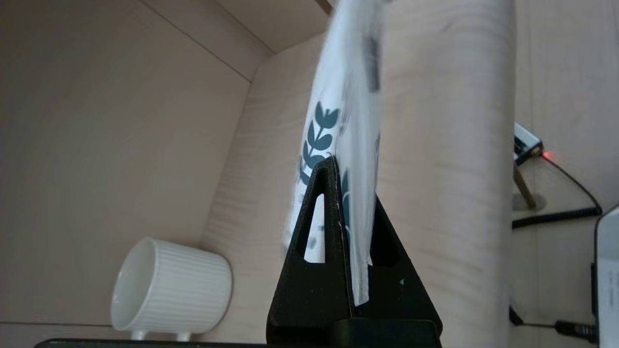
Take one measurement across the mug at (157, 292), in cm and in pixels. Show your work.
Physical size ≈ 12.5 cm
Edges: (116, 282), (226, 309)
Apparent size = √((226 − 116)² + (309 − 282)²) = 113 px
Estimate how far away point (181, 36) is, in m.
0.453
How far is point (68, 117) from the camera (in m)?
0.355
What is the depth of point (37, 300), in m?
0.332
